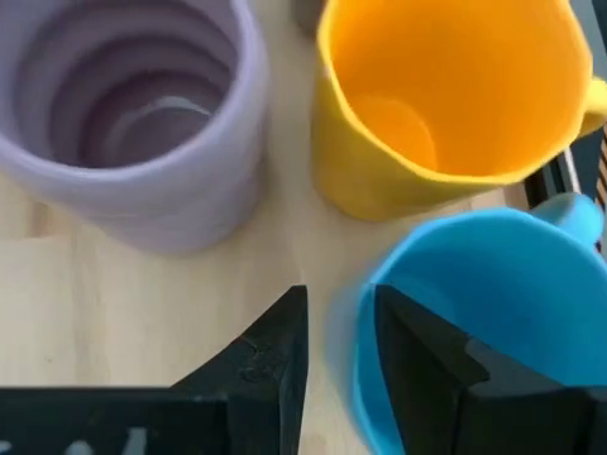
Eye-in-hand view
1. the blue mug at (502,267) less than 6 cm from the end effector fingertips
no
